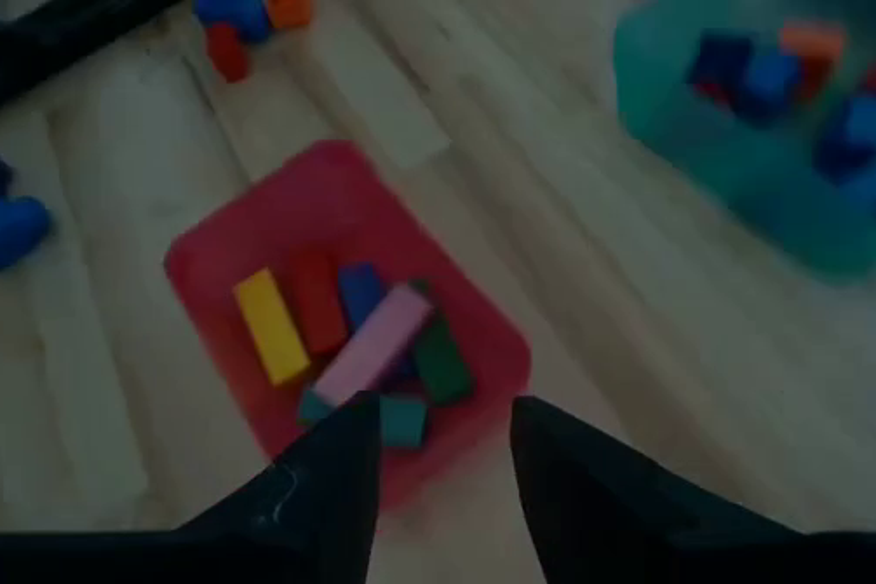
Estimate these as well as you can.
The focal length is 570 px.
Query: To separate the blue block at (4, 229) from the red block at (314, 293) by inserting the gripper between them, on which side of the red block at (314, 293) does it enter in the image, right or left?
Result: left
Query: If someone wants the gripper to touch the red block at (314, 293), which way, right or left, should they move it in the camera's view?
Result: left
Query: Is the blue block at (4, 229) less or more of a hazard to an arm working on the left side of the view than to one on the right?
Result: more
